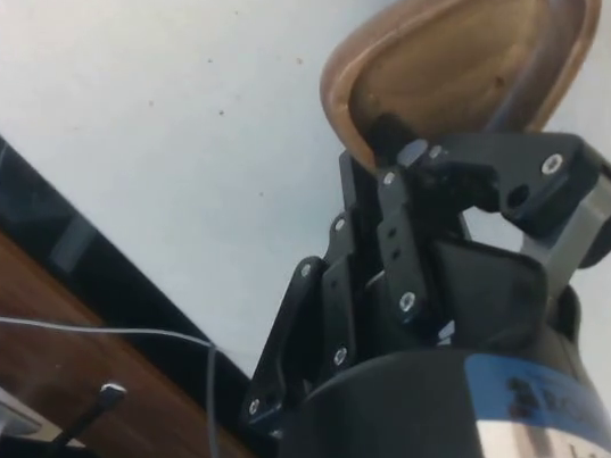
The real-world distance between the point at (x=112, y=384) and the point at (x=11, y=300) is approximately 19.8 cm.
Looking through the camera, the point at (x=302, y=113) is about 37.8 cm away.
Between the point at (x=112, y=384) and the point at (x=303, y=58), the one more in the foreground is the point at (x=303, y=58).
The distance from the camera to the point at (x=11, y=300) is 79.1 cm.
In this image, the depth of the point at (x=148, y=364) is roughly 84.4 cm.
In the real scene, the point at (x=148, y=364) and the point at (x=302, y=113) are separated by 55.3 cm, point to point.
Behind the point at (x=165, y=26), at a greater camera distance, sits the point at (x=196, y=404), by 54.6 cm.
The 3D distance between the point at (x=303, y=58) and the point at (x=165, y=26) comes to 7.4 cm.
